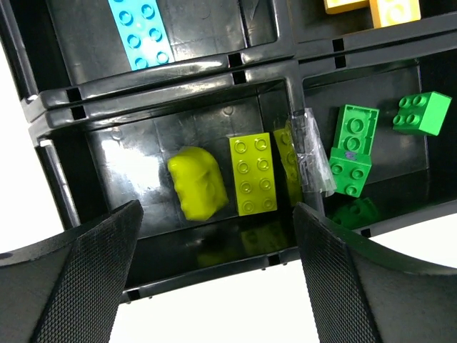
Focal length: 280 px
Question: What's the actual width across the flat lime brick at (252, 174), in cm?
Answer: 3.1 centimetres

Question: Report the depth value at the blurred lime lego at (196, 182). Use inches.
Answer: 7.8 inches

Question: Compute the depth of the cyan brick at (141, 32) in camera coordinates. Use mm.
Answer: 203 millimetres

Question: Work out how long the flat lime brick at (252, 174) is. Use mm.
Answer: 63 millimetres

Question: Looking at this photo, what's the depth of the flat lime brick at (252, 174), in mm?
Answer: 219 millimetres

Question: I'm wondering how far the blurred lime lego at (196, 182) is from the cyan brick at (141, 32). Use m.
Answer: 0.117 metres

